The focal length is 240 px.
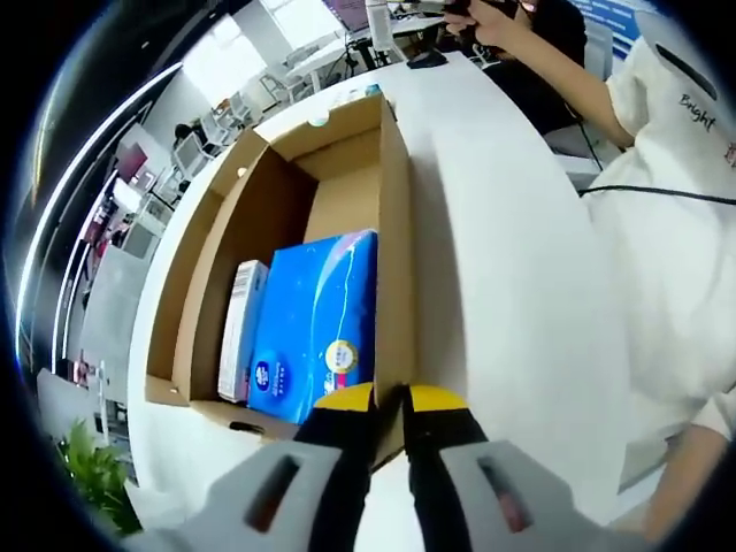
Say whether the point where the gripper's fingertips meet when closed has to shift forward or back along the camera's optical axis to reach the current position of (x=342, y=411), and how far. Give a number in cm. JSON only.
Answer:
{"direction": "back", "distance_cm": 4.2}

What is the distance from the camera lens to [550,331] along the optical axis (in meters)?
0.167

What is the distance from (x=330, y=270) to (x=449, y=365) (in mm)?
115

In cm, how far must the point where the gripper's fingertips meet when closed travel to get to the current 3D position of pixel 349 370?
1.7

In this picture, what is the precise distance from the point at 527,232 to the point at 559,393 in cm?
15.4

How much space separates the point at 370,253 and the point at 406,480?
0.593ft

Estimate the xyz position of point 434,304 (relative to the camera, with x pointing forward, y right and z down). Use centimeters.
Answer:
(20.1, 4.4, 2.2)

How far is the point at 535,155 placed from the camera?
0.244 m

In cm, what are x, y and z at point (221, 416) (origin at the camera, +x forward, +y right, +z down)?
(10.4, -9.5, 8.2)

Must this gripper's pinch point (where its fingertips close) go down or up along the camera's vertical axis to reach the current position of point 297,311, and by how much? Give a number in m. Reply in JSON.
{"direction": "up", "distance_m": 0.028}

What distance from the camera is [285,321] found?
15.5 centimetres

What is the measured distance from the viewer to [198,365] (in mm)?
131

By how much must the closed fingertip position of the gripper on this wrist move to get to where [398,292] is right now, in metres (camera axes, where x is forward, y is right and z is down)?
(0.011, 0.012, -0.042)

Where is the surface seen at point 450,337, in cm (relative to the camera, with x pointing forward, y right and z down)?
(18.7, 5.5, 4.8)

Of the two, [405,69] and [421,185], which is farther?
[405,69]

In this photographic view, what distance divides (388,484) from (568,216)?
31.4 cm

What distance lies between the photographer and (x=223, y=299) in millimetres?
165

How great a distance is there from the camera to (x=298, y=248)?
18.1 cm

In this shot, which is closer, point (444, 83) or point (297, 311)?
point (297, 311)

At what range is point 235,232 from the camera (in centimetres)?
18.5

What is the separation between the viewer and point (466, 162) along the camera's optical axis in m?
0.258

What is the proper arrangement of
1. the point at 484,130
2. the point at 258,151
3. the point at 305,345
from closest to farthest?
the point at 305,345, the point at 258,151, the point at 484,130

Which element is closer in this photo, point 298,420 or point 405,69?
point 298,420

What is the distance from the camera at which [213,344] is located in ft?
0.486

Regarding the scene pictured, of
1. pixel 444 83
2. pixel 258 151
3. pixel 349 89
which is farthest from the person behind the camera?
pixel 349 89

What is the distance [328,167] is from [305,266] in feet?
0.534

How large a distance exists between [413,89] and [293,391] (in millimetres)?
513
